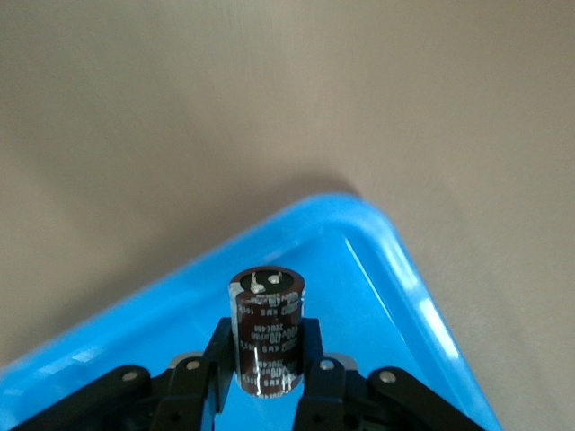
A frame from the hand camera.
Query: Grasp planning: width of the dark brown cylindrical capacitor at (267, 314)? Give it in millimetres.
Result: 27 mm
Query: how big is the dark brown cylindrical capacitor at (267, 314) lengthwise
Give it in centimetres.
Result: 5.2 cm
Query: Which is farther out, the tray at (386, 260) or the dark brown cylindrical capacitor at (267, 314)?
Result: The tray
